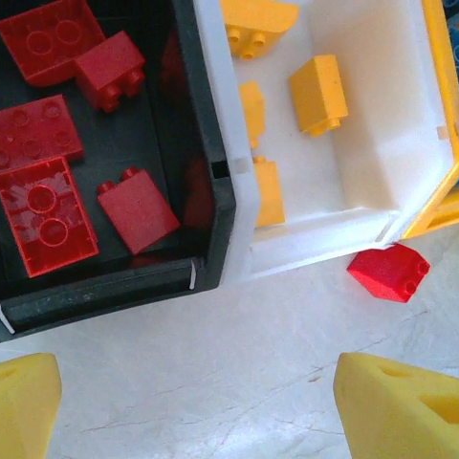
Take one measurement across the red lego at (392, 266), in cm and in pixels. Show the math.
Real size ≈ 3.8 cm
Edge pixels: (369, 291), (410, 249)
Apparent size = √((410 - 369)² + (291 - 249)²) = 59 px
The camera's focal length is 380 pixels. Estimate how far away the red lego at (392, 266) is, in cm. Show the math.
Distance from the camera = focal length × real size / apparent size = 380 × 3.8 / 59 = 24.5 cm
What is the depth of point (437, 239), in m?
0.283
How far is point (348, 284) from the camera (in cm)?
26.1
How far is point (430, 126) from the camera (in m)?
0.193
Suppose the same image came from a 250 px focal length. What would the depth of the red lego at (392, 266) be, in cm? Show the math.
Distance from the camera = focal length × real size / apparent size = 250 × 3.8 / 59 = 16.1 cm
